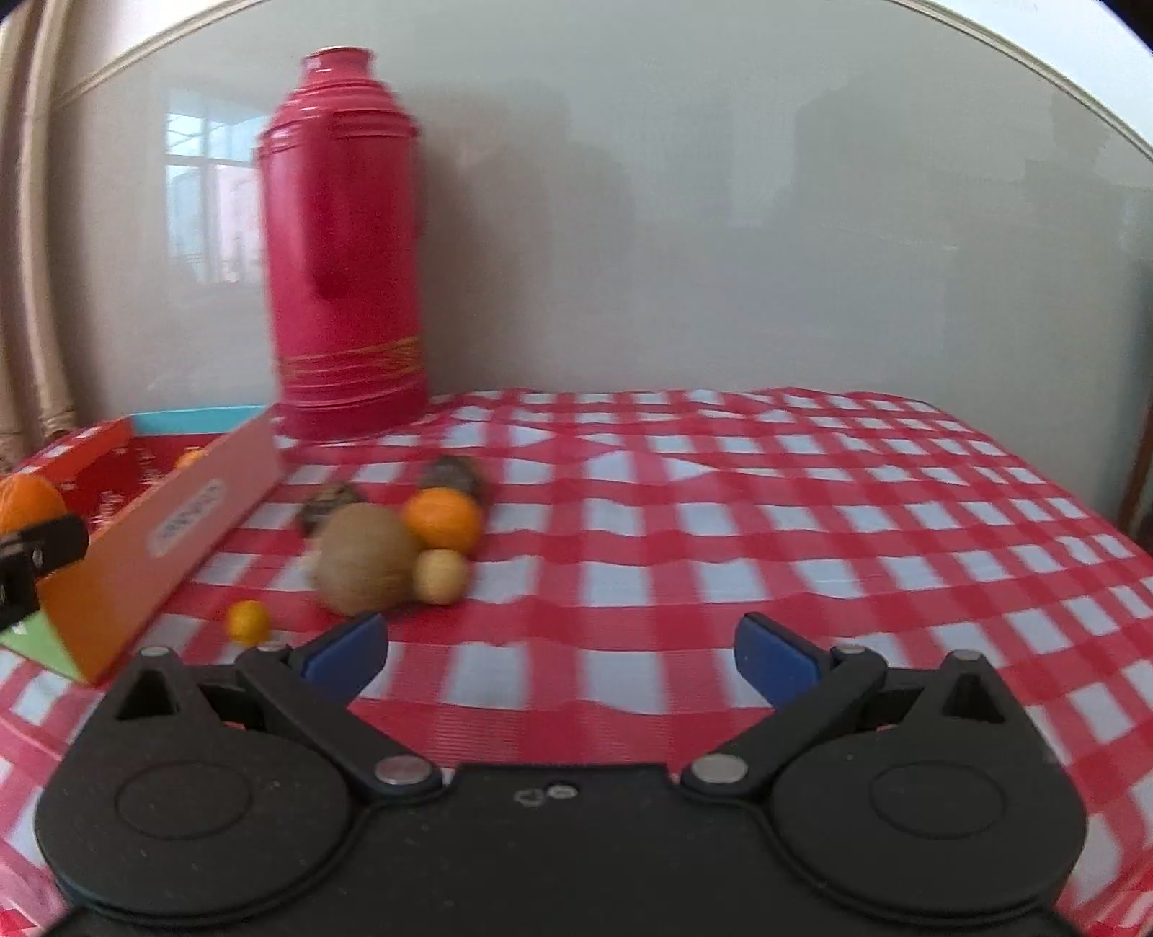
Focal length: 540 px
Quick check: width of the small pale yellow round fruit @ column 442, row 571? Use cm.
2.5 centimetres
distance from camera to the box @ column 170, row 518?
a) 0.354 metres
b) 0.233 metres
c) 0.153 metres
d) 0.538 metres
b
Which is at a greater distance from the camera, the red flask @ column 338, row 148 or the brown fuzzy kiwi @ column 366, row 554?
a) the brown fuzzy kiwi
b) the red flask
b
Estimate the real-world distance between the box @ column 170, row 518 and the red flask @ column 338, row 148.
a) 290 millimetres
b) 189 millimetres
a
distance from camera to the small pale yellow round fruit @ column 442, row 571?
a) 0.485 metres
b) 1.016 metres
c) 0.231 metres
c
